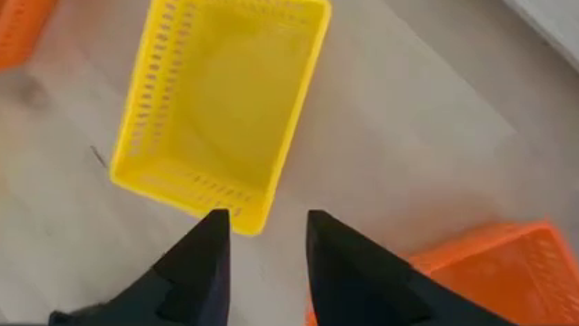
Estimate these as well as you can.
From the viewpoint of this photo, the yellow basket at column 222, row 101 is 33.1 cm away.
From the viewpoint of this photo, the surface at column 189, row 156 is 34.1 cm away.
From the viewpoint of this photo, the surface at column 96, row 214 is 36.9 cm away.
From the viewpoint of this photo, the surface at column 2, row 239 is 39.4 cm away.
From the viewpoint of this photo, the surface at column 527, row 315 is 31.9 cm away.
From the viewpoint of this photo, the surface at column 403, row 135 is 31.7 cm away.
